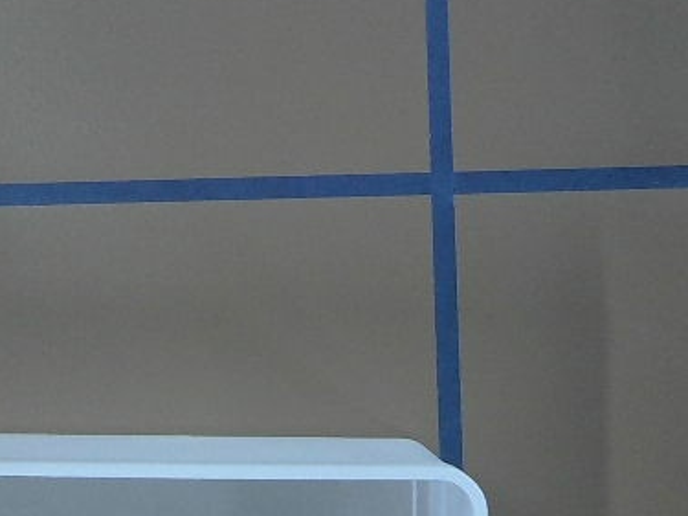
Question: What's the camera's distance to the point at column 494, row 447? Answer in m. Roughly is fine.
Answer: 0.37 metres from the camera.

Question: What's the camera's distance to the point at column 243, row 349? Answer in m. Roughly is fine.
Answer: 0.37 metres from the camera.

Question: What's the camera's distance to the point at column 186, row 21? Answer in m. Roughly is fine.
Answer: 0.38 metres from the camera.

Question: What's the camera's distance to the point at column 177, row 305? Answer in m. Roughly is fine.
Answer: 0.37 metres from the camera.

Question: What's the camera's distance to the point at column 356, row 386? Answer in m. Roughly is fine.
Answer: 0.37 metres from the camera.

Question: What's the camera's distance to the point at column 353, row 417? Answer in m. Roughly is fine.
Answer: 0.37 metres from the camera.

